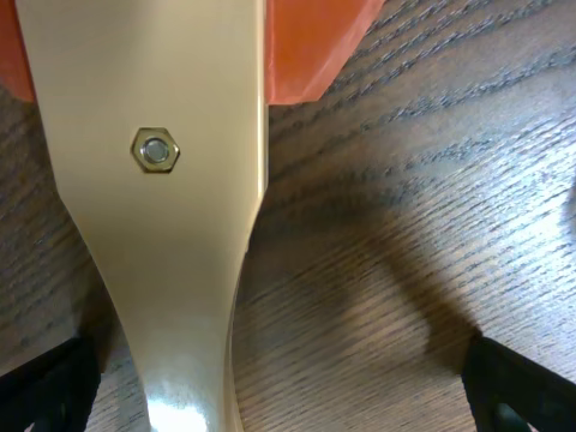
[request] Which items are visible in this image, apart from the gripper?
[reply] A tan tapered piece, a hex nut, an orange-red piece and a wood-grain surface.
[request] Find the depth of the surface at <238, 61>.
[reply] Roughly 57 mm.
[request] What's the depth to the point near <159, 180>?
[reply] Roughly 64 mm.
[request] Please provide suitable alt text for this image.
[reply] A close view from above of a smooth tan piece bearing a hex nut, with an orange-red part behind it, on a dark wood-grain surface between black gripper fingertips.
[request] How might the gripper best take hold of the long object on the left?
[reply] It should close its fingers gently on the opposite long edges of the narrower section, keeping clear of the protruding fastener.
